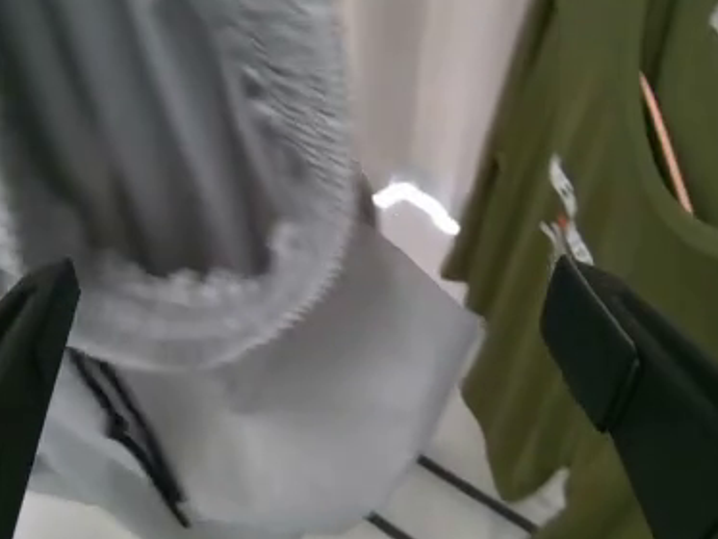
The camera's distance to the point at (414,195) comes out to 1601 mm.
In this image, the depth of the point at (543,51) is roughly 505 mm.
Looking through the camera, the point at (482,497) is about 1161 mm away.
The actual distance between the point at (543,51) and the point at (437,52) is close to 834 mm.
